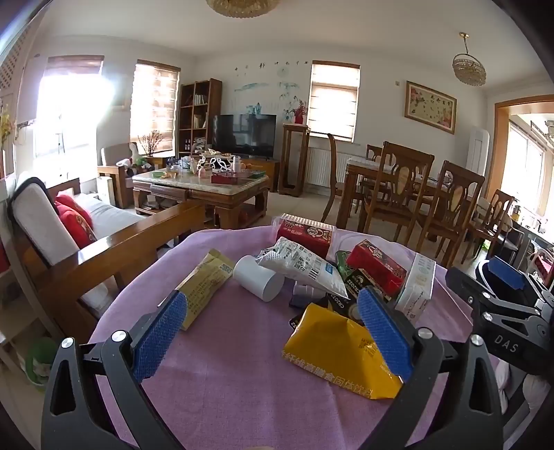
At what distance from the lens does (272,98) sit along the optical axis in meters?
3.202

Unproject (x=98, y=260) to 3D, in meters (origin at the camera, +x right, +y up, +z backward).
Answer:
(-0.589, -0.098, -0.545)

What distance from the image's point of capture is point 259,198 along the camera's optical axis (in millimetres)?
2285

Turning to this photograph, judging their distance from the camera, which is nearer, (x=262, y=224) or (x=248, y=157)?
(x=262, y=224)

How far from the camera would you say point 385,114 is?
2.667m

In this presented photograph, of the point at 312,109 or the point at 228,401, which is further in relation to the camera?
the point at 312,109

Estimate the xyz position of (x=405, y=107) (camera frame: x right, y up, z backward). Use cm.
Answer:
(210.8, 197.3, -246.0)

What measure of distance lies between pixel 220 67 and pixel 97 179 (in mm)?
3082

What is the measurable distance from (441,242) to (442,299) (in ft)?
7.282

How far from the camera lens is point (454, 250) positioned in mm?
1409

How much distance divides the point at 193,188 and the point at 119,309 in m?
1.653

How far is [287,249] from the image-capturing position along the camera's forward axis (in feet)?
0.759

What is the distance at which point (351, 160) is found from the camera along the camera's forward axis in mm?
1847

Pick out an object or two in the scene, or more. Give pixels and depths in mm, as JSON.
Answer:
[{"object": "white paper cup", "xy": [258, 282], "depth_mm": 226}, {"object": "purple cloth", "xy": [225, 374], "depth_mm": 163}, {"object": "wooden sofa", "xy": [104, 242], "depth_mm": 606}, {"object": "yellow pouch", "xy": [329, 350], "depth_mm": 161}, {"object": "coffee table", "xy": [201, 187], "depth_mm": 1704}, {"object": "white plastic bag", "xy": [305, 267], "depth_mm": 218}]

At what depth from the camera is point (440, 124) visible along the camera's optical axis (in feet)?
7.505

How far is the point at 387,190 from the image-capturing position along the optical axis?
5.008 ft

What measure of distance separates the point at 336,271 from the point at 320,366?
0.118 metres

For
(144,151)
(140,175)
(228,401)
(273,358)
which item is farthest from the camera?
(144,151)
